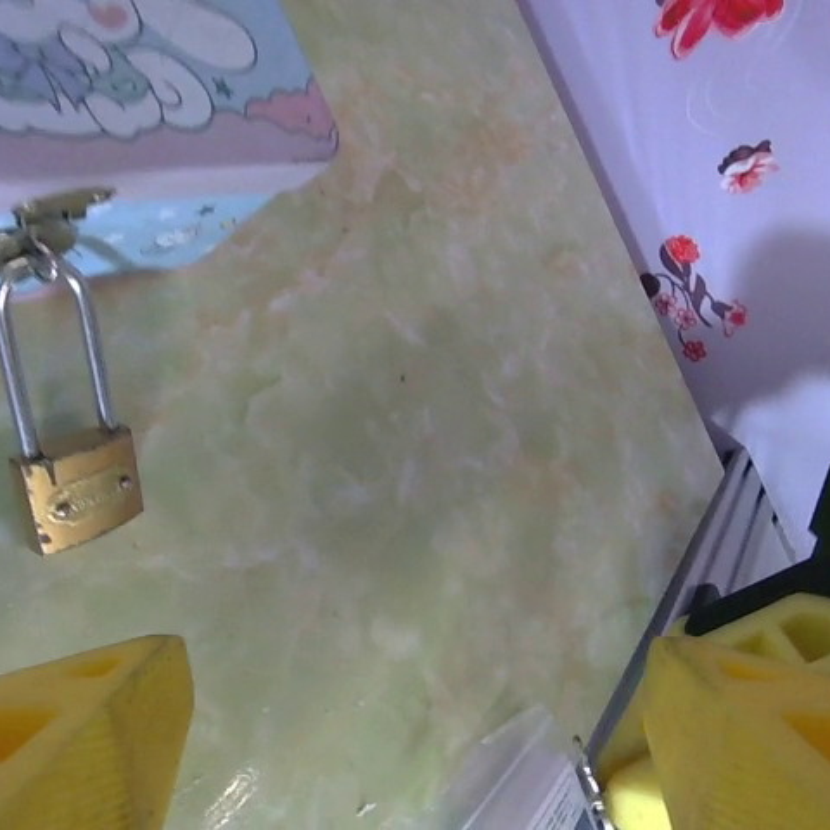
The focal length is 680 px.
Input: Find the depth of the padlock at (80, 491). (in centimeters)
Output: 17.2
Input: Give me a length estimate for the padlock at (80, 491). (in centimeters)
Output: 7.2
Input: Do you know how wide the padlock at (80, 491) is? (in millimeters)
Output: 24
